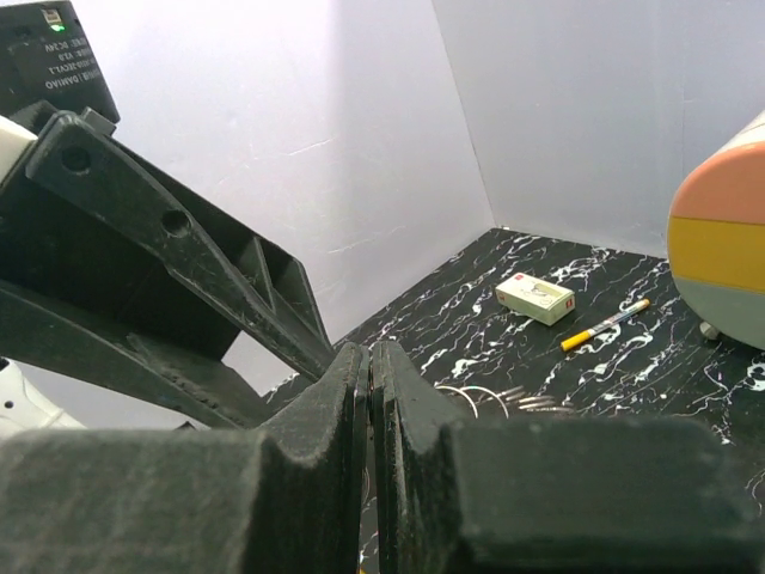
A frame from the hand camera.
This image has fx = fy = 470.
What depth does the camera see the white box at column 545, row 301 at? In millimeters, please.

686 millimeters

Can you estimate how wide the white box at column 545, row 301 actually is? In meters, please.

0.060 meters

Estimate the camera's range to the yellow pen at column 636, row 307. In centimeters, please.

65.0 centimeters

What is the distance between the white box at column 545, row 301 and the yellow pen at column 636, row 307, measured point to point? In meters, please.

0.121 meters

